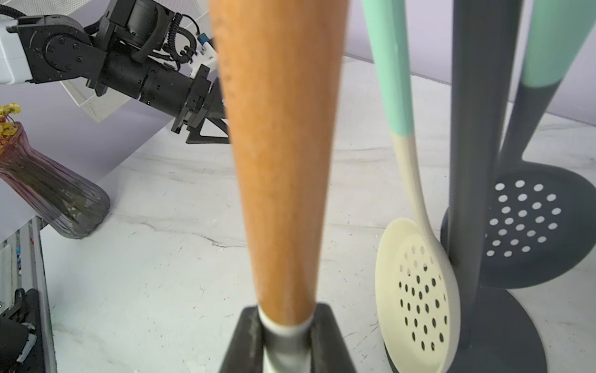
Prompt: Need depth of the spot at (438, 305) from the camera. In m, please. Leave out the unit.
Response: 0.219

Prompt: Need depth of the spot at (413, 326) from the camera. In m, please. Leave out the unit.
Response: 0.257

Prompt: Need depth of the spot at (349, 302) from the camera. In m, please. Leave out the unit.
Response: 0.400

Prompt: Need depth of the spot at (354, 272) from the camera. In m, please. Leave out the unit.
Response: 0.416

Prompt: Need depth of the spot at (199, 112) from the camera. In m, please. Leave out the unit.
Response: 0.398

